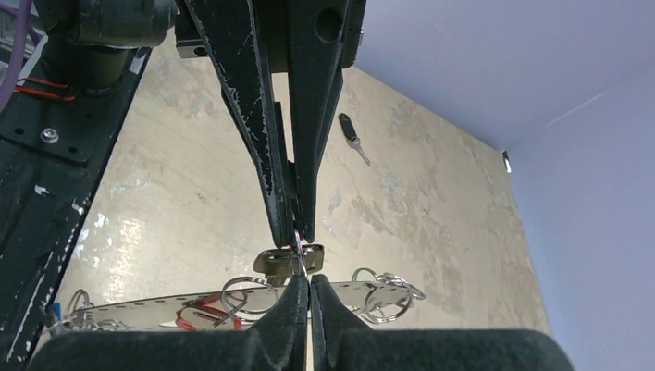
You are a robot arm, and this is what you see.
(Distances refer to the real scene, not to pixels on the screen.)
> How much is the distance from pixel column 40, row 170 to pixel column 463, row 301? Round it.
I'd say 0.53 m.
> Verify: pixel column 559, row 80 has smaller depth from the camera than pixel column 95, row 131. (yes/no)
No.
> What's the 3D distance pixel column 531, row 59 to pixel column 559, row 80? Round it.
roughly 0.08 m
